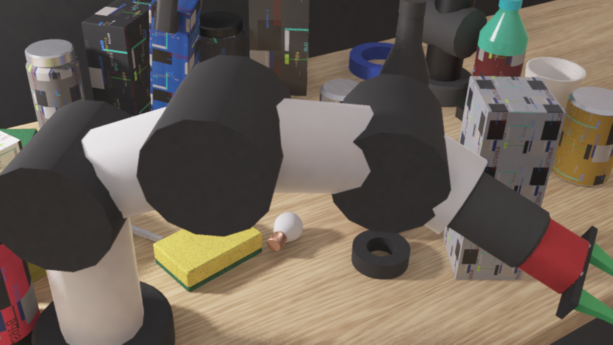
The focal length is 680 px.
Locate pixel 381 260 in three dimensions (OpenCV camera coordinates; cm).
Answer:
(7.9, 9.2, 71.0)

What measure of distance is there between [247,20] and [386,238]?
0.702 meters

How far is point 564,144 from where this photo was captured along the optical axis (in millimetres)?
859

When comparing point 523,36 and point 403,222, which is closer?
point 403,222

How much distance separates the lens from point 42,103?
2.737ft

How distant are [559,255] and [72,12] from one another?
89.6cm

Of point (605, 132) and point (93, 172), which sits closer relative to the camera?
point (93, 172)

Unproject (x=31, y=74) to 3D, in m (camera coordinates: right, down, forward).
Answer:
(-0.332, -0.118, 0.817)

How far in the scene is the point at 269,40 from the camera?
101.3 cm

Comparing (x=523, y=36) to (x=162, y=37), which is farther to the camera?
(x=523, y=36)

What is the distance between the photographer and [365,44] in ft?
3.871

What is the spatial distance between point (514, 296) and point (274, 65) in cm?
51.7

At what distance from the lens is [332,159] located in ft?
1.624

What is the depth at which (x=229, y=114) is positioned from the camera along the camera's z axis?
434 mm

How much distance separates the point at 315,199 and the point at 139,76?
293 mm

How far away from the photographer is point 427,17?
3.291ft

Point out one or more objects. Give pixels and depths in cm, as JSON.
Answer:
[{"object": "sponge", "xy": [204, 255], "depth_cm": 69.7}, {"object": "bulb", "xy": [285, 231], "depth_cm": 73.9}, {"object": "box", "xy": [120, 55], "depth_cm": 86.4}]

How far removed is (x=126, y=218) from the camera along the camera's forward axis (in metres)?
0.517
